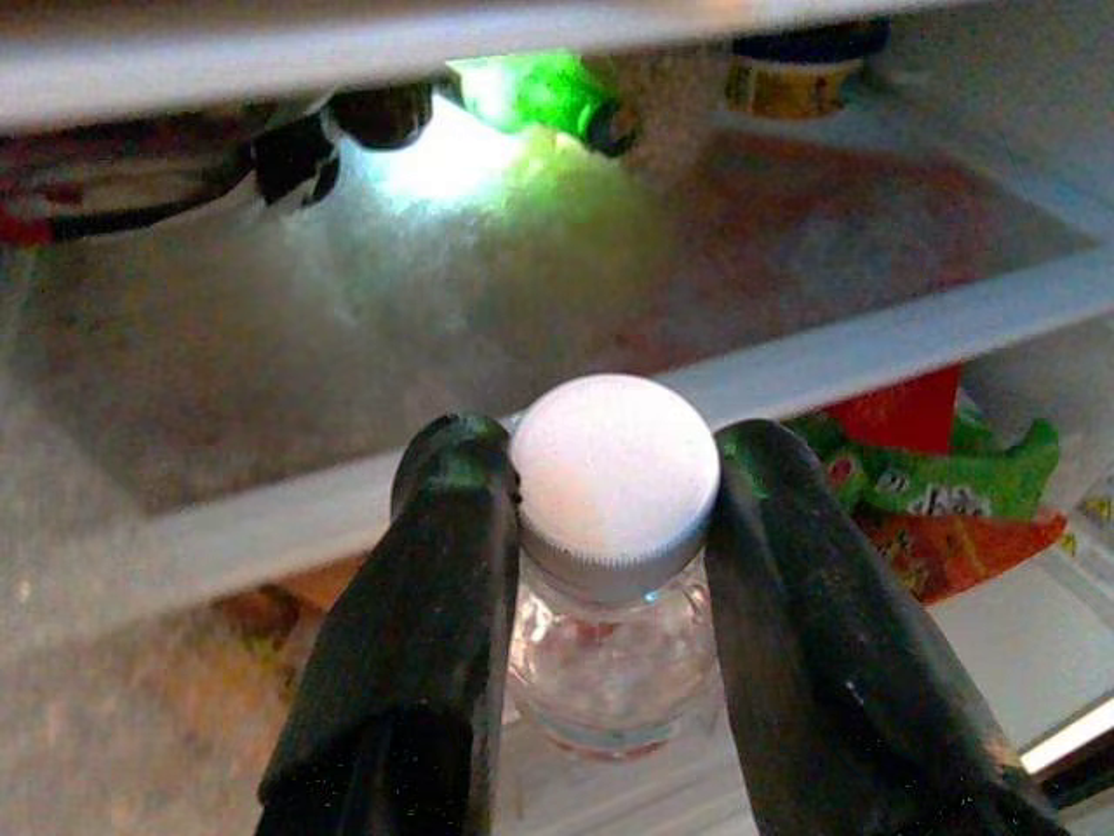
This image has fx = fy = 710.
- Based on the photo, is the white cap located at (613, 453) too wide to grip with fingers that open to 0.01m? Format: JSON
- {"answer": true}
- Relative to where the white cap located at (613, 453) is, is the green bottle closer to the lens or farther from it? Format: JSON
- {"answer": "farther"}
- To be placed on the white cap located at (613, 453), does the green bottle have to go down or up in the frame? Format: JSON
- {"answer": "down"}
